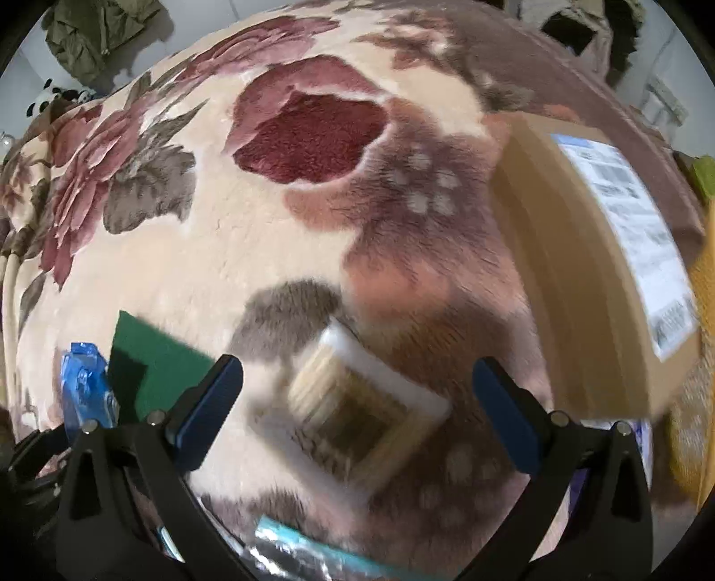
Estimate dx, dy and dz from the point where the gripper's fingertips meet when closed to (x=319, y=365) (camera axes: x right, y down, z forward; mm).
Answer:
(-18, 4, 4)

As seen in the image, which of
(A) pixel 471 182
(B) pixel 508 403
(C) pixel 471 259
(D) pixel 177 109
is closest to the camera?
(B) pixel 508 403

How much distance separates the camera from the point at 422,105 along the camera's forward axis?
0.212 metres

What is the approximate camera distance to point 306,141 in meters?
0.206

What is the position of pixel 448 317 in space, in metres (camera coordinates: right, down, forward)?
(0.053, 0.019, 0.148)

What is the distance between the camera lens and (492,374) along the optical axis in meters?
0.092

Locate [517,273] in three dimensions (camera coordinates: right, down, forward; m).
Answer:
(0.107, -0.008, 0.157)

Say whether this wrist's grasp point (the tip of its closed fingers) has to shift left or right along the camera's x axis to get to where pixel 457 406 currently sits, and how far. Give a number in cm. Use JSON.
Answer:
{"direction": "right", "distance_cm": 5.4}

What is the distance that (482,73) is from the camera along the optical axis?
0.726ft

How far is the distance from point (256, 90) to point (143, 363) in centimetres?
32.6

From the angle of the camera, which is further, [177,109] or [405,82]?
[177,109]

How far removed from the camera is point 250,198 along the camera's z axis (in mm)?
192

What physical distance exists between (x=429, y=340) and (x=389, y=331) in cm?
2.3

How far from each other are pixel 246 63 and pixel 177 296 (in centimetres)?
40.8

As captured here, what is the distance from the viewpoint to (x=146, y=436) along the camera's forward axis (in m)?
0.053

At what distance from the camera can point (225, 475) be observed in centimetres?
13.6

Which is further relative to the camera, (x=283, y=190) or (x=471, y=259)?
(x=283, y=190)

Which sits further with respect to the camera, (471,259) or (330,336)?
(471,259)

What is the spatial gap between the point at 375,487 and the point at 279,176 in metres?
0.215

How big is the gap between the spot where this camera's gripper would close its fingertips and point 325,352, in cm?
1.7

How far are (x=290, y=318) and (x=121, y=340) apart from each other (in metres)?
0.147

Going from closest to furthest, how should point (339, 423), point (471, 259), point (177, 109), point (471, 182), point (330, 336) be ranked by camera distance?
point (339, 423) < point (330, 336) < point (471, 259) < point (471, 182) < point (177, 109)

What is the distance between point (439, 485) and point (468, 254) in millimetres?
139

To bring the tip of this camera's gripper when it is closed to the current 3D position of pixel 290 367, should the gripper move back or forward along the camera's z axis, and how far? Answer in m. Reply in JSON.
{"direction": "forward", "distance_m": 0.024}

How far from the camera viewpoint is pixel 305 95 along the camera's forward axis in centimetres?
23.3

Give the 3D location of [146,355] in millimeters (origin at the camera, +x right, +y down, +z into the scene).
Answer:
(-152, 52, 154)

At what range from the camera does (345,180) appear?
18.9cm
